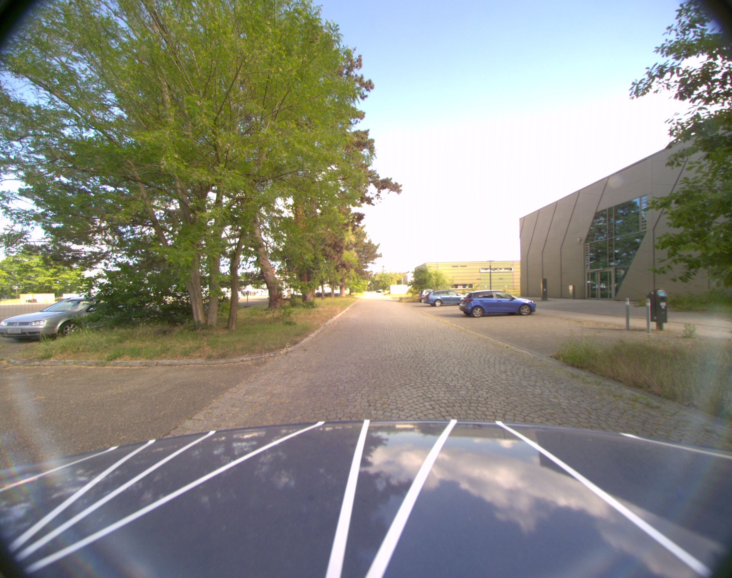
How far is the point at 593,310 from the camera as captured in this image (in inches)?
608

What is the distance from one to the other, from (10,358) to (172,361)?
18.3 ft

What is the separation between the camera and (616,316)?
12.7m

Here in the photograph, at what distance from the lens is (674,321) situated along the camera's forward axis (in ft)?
34.6

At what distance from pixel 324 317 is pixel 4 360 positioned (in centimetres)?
1033

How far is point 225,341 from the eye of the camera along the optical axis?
782cm

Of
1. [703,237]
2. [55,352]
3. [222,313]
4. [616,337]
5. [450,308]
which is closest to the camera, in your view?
[703,237]

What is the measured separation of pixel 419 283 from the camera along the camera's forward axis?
35.8 meters

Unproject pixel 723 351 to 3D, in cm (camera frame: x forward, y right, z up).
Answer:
(583, 808, -135)

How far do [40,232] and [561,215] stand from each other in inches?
1339

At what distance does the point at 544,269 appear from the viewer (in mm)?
28106

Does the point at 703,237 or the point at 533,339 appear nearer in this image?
the point at 703,237

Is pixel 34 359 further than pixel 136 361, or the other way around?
pixel 34 359

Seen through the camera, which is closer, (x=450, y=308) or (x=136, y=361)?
(x=136, y=361)

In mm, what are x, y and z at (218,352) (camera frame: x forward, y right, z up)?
(6514, -3770, -1542)

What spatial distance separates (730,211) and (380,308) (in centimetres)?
1989

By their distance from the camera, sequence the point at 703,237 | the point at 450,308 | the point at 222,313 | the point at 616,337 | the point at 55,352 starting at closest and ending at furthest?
1. the point at 703,237
2. the point at 55,352
3. the point at 616,337
4. the point at 222,313
5. the point at 450,308

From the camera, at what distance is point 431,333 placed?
31.9ft

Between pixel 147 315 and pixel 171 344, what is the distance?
7.99ft

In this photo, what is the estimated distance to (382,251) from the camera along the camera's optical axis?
48511mm

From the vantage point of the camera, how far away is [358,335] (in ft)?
31.7

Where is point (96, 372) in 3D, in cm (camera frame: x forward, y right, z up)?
(561, -592, -177)

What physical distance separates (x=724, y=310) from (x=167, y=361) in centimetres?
2063
